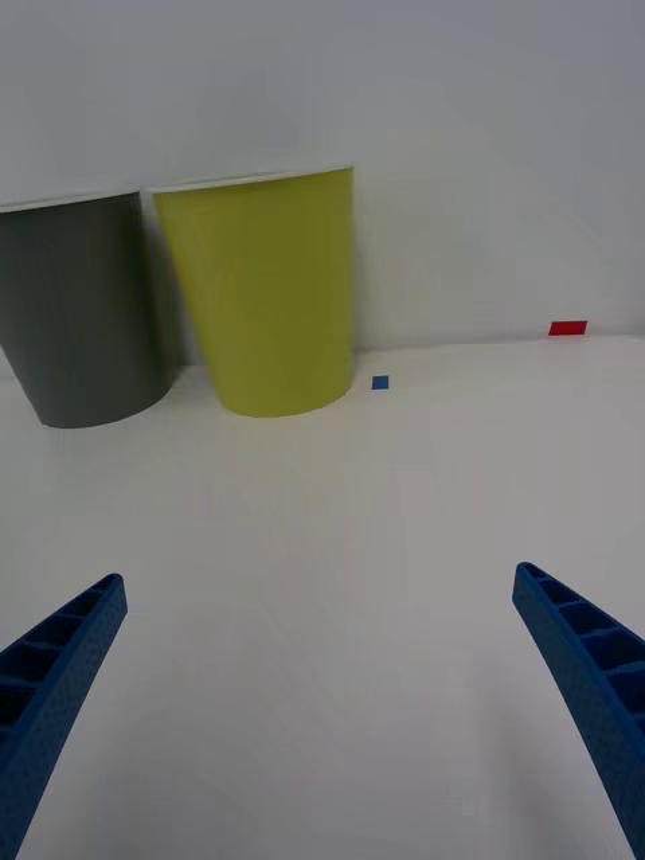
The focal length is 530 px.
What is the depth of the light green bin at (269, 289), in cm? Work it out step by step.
Real size ≈ 23.0 cm
Opposite edges: (253, 178), (279, 416)
Size in the image = sqrt((279 - 253)^2 + (416 - 178)^2) = 239 px
Distance = focal length * real size / size in the image = 530 * 23.0 / 239 = 51.0 cm
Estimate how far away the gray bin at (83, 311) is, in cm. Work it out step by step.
Real size ≈ 23.3 cm
Opposite edges: (57, 200), (96, 424)
Size in the image = sqrt((96 - 57)^2 + (424 - 200)^2) = 227 px
Distance = focal length * real size / size in the image = 530 * 23.3 / 227 = 54.4 cm
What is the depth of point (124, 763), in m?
0.25
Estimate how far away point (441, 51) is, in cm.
52.3
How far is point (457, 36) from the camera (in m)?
0.52
